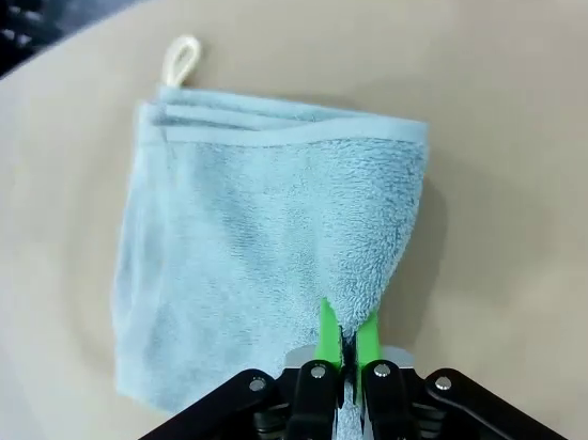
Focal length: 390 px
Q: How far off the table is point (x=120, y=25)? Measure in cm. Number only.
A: 0.0
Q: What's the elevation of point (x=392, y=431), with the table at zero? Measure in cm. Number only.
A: 11.2
